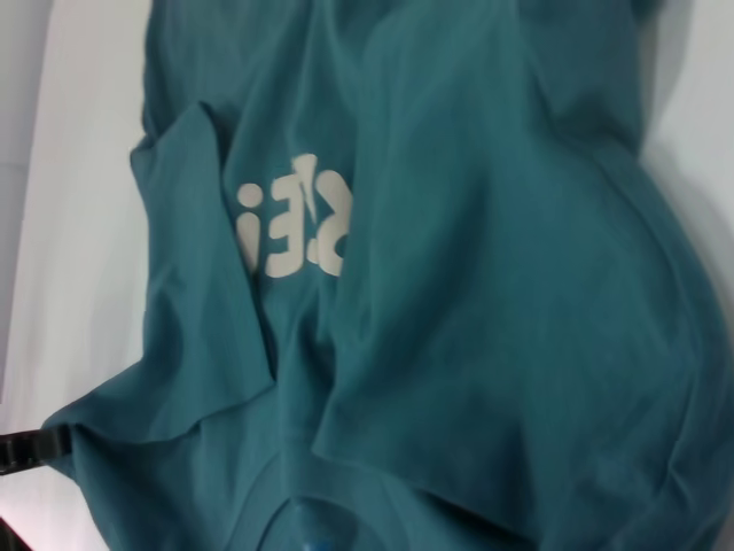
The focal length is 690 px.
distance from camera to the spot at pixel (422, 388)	0.253 m.
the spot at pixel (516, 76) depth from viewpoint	0.223 m.
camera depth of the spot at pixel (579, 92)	0.214 m.
